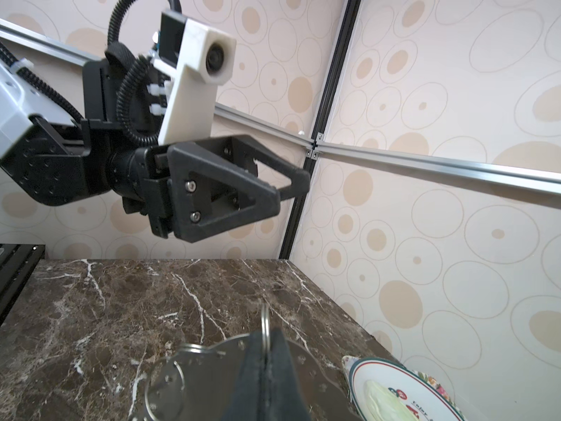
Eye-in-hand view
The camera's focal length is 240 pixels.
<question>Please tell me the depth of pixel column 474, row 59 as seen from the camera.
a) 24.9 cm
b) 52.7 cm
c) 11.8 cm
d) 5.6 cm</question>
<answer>b)</answer>
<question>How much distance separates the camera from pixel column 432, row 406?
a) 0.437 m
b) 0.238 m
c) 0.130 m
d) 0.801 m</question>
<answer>a)</answer>
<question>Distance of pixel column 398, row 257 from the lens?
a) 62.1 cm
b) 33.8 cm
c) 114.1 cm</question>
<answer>a)</answer>
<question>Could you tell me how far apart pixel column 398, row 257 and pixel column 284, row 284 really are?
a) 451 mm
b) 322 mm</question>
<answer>b)</answer>
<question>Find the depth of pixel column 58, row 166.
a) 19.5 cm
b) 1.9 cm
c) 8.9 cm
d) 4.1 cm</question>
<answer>a)</answer>
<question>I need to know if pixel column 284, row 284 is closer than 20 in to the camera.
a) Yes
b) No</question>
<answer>b)</answer>
